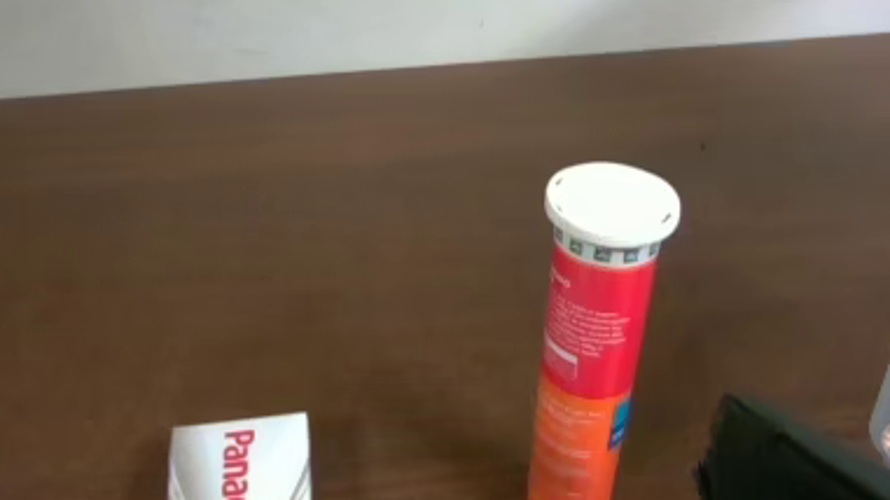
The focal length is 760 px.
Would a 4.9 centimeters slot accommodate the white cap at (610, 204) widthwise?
yep
